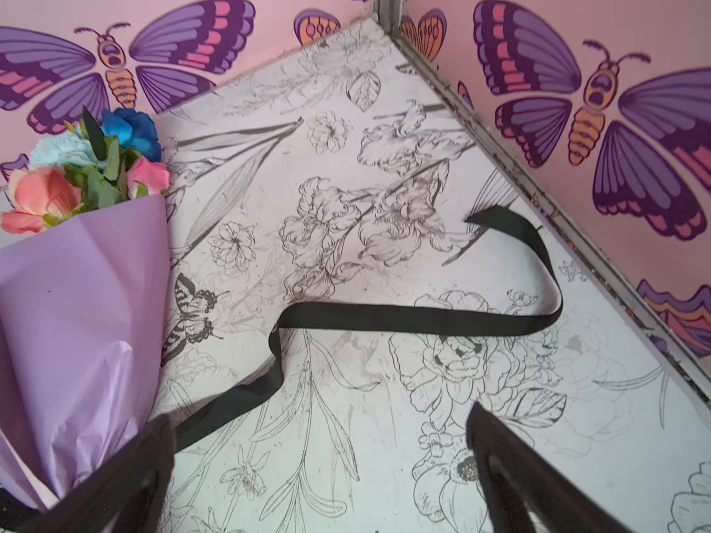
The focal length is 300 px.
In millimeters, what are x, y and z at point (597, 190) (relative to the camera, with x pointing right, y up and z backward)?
(236, 70, -324)

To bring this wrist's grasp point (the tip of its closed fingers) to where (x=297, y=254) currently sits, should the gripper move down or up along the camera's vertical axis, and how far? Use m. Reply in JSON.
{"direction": "up", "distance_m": 0.061}

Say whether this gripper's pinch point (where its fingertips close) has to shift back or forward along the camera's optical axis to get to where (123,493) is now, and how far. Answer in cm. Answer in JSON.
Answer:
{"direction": "back", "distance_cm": 2.9}

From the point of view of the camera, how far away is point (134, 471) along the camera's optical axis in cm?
7.0

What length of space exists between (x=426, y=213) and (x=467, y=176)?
0.06m

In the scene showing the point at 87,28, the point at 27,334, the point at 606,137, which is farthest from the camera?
the point at 87,28

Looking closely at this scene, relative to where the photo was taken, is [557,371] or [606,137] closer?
[557,371]

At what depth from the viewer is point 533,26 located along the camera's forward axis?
30.4cm

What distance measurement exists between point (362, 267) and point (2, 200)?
1.678ft

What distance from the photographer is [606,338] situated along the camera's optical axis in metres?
0.28

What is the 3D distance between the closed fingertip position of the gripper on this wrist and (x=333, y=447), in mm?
184

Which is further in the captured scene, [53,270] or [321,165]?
[321,165]

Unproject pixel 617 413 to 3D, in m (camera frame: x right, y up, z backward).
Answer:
(0.198, -0.105, -0.258)

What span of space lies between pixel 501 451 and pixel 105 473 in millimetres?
98

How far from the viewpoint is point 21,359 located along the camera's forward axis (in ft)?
0.71

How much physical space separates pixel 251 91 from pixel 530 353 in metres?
0.44

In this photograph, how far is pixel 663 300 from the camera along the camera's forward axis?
31.6 cm

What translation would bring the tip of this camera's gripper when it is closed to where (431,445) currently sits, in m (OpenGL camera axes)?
(0.072, -0.086, -0.158)

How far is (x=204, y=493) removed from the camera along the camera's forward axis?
24.3 cm

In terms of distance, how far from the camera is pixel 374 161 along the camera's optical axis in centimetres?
35.3

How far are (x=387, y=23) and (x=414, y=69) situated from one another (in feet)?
0.47

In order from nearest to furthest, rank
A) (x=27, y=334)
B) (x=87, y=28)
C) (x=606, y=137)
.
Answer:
(x=27, y=334) → (x=606, y=137) → (x=87, y=28)

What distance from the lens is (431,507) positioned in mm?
239

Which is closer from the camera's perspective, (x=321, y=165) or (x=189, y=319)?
(x=189, y=319)

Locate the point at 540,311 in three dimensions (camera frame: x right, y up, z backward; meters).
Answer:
(0.161, -0.036, -0.287)

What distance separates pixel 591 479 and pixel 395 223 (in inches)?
9.50

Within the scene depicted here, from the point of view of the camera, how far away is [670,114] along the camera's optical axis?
247 millimetres
